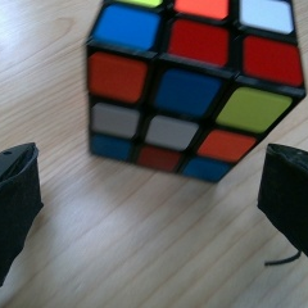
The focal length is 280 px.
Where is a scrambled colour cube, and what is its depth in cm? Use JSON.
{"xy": [193, 90], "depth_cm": 7.9}
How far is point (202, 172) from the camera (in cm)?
11.2
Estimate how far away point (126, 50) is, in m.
0.074
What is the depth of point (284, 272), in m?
0.102
